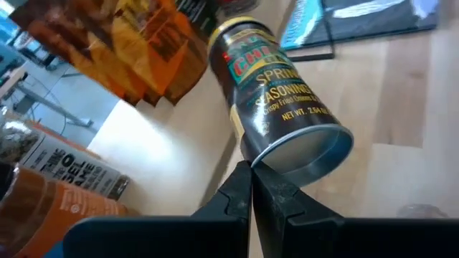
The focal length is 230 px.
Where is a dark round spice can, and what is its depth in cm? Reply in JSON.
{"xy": [276, 107], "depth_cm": 10.0}
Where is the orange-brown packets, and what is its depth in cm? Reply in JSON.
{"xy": [137, 50], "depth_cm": 18.7}
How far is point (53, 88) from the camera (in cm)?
406.2
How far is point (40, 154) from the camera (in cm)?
14.4
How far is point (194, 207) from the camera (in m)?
0.151
